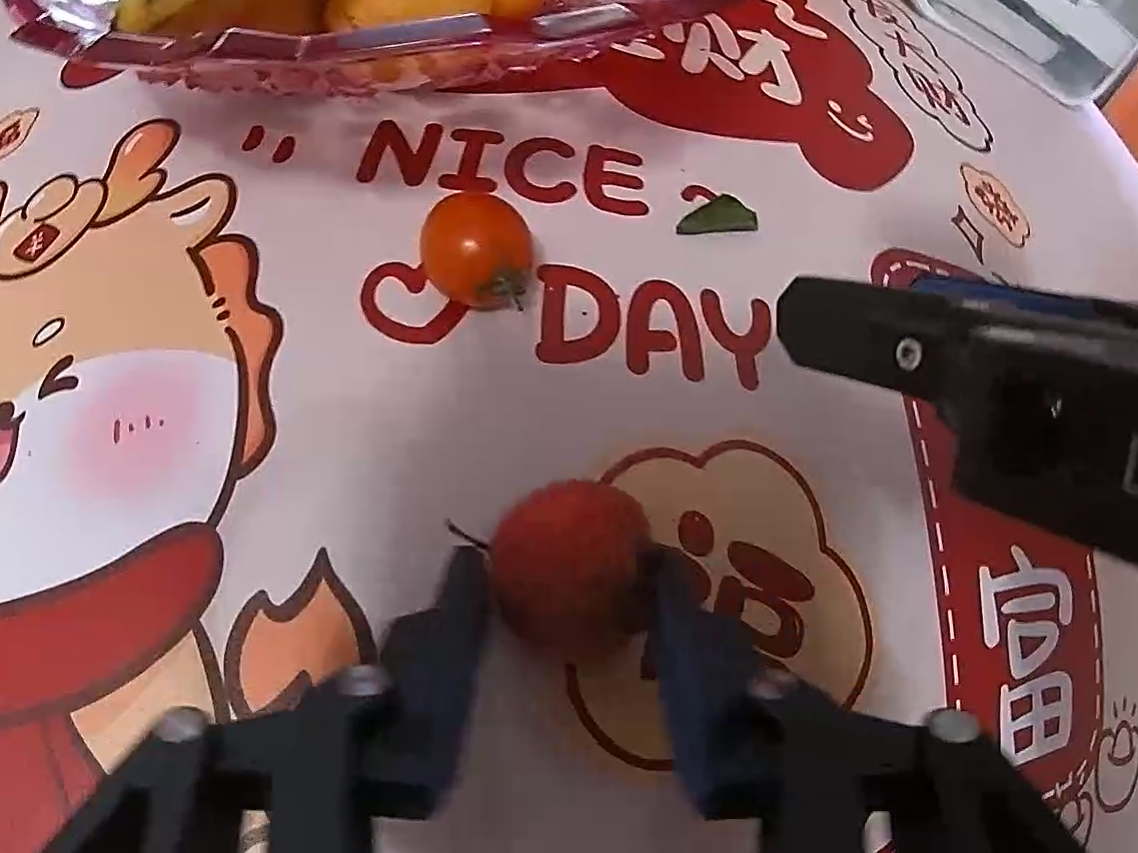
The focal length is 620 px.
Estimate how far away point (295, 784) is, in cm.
5.8
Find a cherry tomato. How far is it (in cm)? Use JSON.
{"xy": [476, 247], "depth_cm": 14.1}
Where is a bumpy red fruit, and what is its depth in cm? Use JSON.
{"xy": [569, 573], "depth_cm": 10.8}
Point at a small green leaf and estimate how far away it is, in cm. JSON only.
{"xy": [718, 217], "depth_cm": 19.0}
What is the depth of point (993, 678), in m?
0.137
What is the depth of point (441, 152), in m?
0.183
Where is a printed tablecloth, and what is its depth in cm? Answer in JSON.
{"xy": [321, 435], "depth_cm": 13.7}
